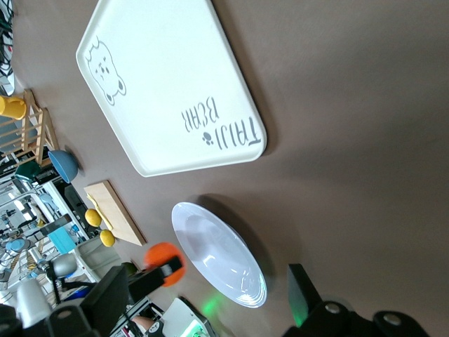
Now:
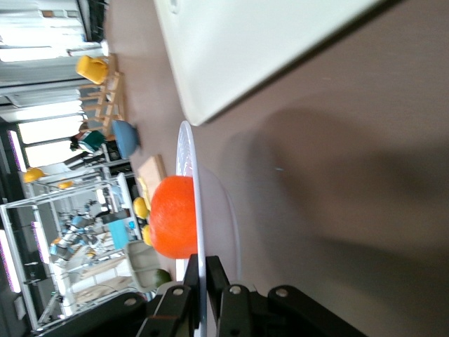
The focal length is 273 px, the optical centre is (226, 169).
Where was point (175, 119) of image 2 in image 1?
[121, 162]
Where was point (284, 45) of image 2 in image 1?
[193, 157]
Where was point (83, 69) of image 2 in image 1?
[1, 110]
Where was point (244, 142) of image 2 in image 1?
[180, 189]
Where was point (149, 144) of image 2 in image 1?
[91, 168]
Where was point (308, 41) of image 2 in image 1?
[204, 160]
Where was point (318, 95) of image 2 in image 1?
[213, 180]
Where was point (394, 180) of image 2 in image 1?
[248, 216]
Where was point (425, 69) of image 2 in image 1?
[246, 184]
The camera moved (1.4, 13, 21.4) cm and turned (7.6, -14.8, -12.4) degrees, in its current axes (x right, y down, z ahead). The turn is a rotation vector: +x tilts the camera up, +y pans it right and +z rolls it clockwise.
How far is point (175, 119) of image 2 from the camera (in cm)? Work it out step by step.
In image 1: (121, 162)
Lens distortion: small
With the camera's turn undone = (121, 162) rotated by (-7.6, 14.8, 12.4) degrees = (196, 184)
Shift in y = 184 - 119 = 65 px
Pixels from centre = 184 - 169 = 15 px
Depth = (focal length * move down - pixels from centre * move ahead) / shift = (273 * 13 - 15 * 21.4) / 65 = (3549 - 321) / 65 = 3228 / 65 = 49.7 cm
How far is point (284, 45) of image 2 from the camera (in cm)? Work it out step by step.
In image 1: (193, 157)
Lens distortion: small
With the camera's turn undone = (193, 157) rotated by (-7.6, 14.8, 12.4) degrees = (263, 194)
Shift in y = 194 - 45 = 149 px
Pixels from centre = 194 - 169 = 25 px
Depth = (focal length * move down - pixels from centre * move ahead) / shift = (273 * 13 - 25 * 21.4) / 149 = (3549 - 535) / 149 = 3014 / 149 = 20.2 cm
